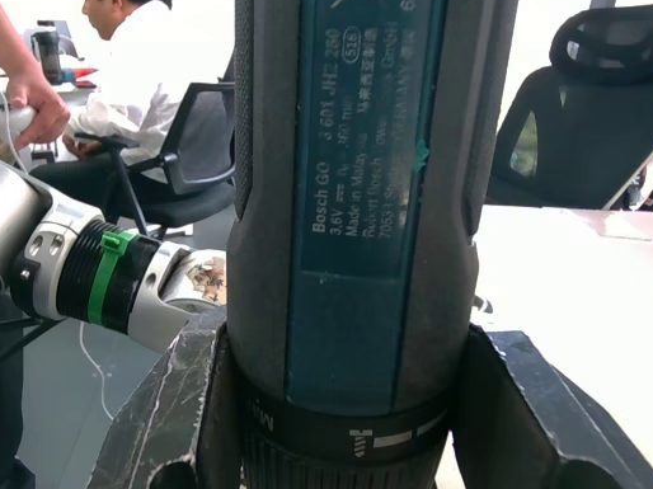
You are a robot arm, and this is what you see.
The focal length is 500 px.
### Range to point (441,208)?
63 mm.

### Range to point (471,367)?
77 mm.

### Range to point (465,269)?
67 mm.

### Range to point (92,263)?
253 mm.

